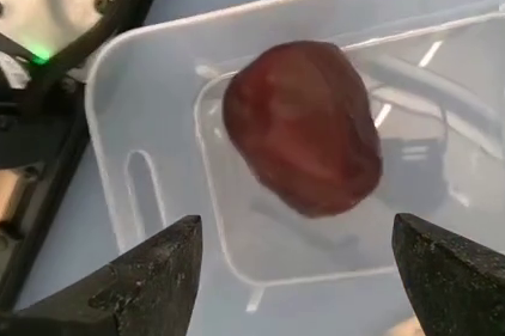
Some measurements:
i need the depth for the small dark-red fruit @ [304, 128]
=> Looks like 0.136 m.
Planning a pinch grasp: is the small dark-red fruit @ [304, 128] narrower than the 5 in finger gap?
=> yes
